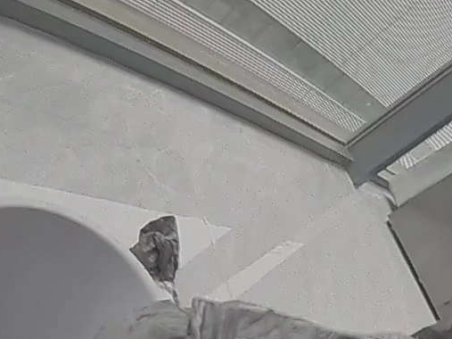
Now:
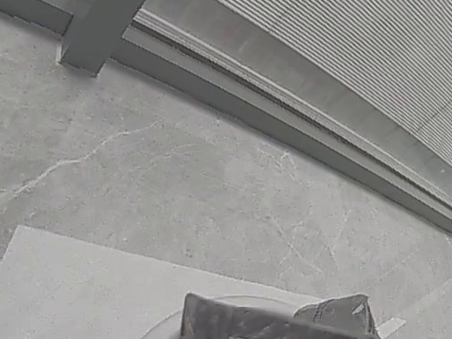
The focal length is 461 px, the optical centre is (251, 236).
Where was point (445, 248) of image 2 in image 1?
[323, 175]
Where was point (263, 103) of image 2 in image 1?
[135, 43]
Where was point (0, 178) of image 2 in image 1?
out of view
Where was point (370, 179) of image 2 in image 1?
[244, 111]
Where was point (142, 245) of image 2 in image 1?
[6, 173]
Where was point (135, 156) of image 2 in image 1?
[5, 99]
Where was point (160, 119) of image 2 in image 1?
[32, 64]
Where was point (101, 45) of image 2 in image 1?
out of view
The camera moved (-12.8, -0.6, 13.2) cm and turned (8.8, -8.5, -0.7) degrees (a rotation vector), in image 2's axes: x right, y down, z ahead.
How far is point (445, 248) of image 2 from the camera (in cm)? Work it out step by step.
In image 1: (323, 175)
Lens distortion: too large to triangulate
Depth by eye ≈ 137.2 cm
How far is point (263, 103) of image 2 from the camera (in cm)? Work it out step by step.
In image 1: (135, 43)
Lens distortion: too large to triangulate
Depth by eye ≈ 91.6 cm
